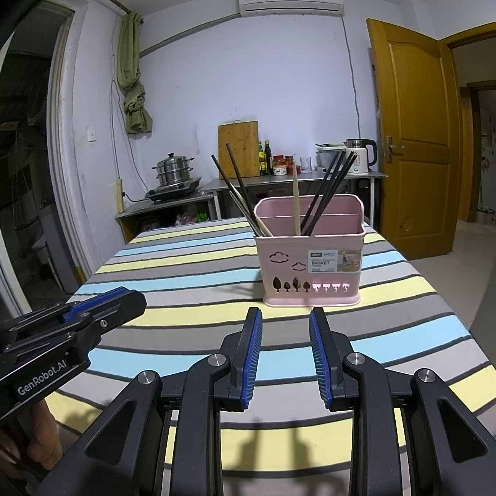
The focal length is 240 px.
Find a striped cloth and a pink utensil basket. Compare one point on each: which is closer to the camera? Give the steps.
Striped cloth: at (199, 279), depth ≈ 42.5 cm
Pink utensil basket: at (305, 271), depth ≈ 31.2 cm
Depths: 31.2 < 42.5
Closer: pink utensil basket
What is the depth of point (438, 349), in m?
0.23
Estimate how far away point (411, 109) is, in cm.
122.5
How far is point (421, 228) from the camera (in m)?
1.64
